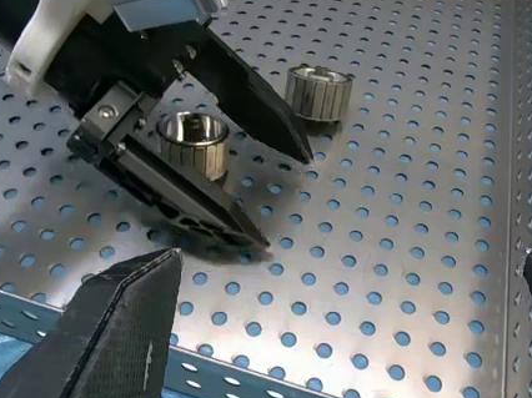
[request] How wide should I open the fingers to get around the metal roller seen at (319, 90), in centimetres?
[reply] 3.4 cm.
